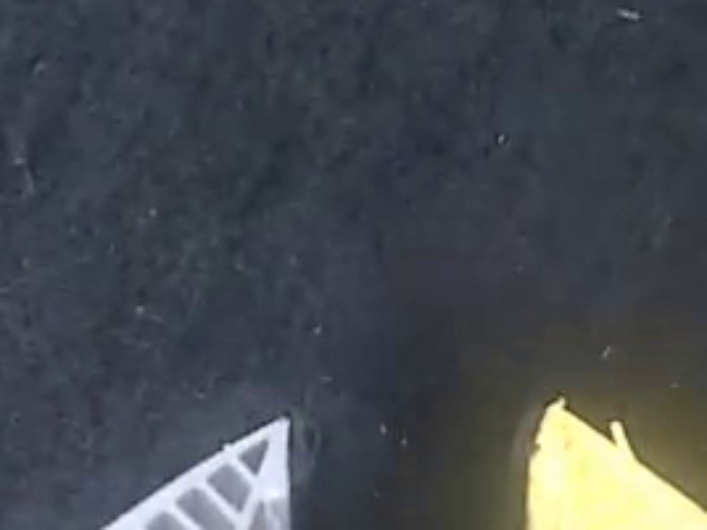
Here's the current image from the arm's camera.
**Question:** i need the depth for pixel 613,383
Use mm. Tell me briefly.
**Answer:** Pixel 613,383 sits 153 mm from the camera.

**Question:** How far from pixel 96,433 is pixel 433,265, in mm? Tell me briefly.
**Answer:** The segment joining pixel 433,265 and pixel 96,433 has a length of 46 mm.

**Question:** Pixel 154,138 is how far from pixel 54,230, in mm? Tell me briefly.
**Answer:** distance from pixel 54,230 to pixel 154,138 is roughly 16 mm

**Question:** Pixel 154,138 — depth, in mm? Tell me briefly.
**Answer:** From the lens, pixel 154,138 is about 148 mm away.

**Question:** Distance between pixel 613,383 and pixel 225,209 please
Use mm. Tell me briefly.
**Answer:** Measured point to point, pixel 613,383 and pixel 225,209 are 54 mm apart.

